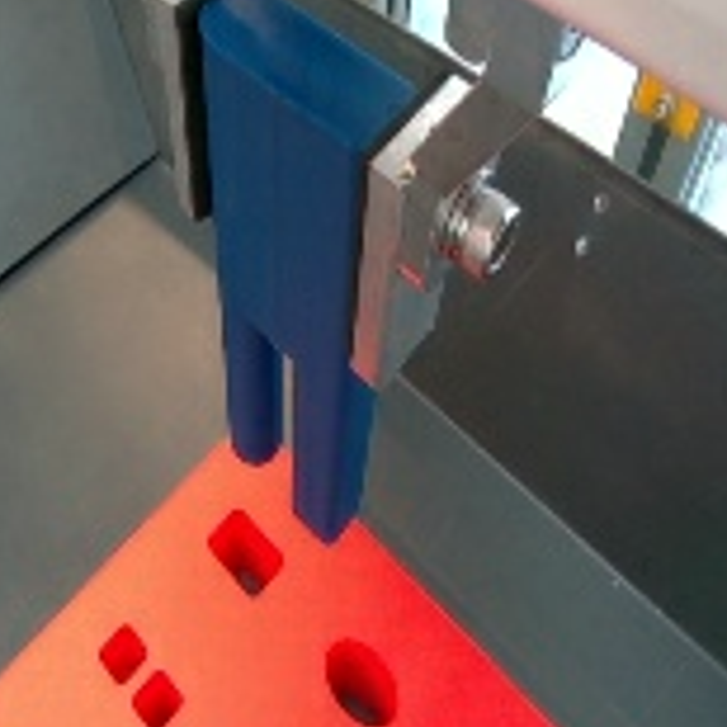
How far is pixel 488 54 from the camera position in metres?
0.104

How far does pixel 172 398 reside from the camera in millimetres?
472

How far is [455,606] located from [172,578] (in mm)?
160

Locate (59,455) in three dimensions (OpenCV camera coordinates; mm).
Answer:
(-191, 43, 441)

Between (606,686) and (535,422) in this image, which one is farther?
(535,422)

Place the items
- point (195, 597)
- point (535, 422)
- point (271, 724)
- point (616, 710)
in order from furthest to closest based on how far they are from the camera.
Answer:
point (535, 422) → point (616, 710) → point (195, 597) → point (271, 724)

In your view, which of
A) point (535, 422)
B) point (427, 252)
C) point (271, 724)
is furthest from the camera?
point (535, 422)

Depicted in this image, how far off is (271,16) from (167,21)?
0.018m

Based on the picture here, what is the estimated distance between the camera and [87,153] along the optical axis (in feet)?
1.803

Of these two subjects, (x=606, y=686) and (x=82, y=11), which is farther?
(x=82, y=11)

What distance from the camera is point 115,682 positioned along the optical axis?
1.143 feet

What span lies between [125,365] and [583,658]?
0.310 metres

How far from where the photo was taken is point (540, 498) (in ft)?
1.493

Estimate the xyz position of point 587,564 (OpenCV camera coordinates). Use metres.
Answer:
(0.127, 0.087, 0.439)

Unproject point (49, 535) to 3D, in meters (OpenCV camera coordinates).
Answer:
(-0.185, 0.077, 0.412)

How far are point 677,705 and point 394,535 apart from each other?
160 mm

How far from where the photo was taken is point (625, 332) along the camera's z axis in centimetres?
37.0

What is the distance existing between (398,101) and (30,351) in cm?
43.2

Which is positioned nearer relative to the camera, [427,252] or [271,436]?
[427,252]

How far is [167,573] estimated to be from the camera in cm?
35.4

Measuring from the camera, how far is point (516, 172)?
373 millimetres

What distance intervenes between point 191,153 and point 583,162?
245 mm

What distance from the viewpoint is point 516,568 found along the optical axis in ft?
1.421
